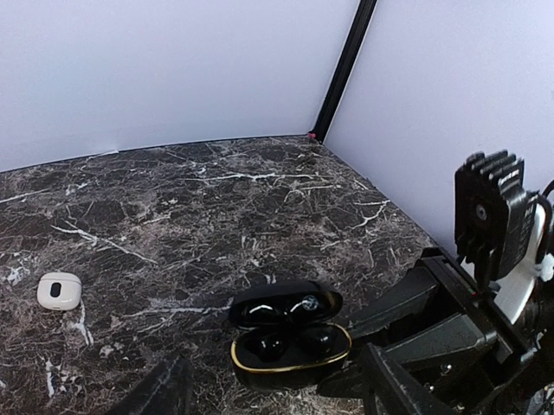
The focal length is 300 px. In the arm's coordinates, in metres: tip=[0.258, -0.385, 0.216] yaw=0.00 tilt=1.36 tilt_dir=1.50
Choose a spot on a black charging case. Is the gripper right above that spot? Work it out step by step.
Black charging case: pixel (287, 310)
Going straight down, the gripper lands at: (256, 391)
Offset right in the image ≈ 0.009 m
Offset up in the image ≈ 0.033 m
Image right, in the arm's axes = (cos(yaw), sin(yaw)) = (cos(0.00), sin(0.00)) = (1.000, 0.000)
Image up, in the arm's axes = (-sin(yaw), cos(yaw)) = (0.000, 1.000)
Move = offset right · image right + offset up · image up = 0.009 · (1.000, 0.000) + 0.033 · (0.000, 1.000) = (0.009, 0.033) m
New position = tip + move = (0.258, -0.385) + (0.009, 0.033) = (0.267, -0.352) m
Length of the move = √(0.009² + 0.033²) = 0.034 m
Lined up (within 0.02 m)? 0.034 ≥ 0.02, so no
